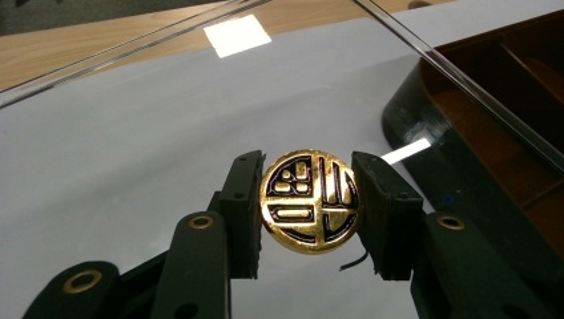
1. How far back from the surface at (277, 105) is the surface at (414, 39) along the optical axis? [mm]
72
2. In the actual world, the white worktop near (133, 133) is how far from the surface at (109, 222)? [mm]
71
3. At what distance from the camera does the white worktop near (133, 133) appear? [mm]
227
4. Can you estimate how far the surface at (181, 154) is from the surface at (414, 39)? [mm]
287
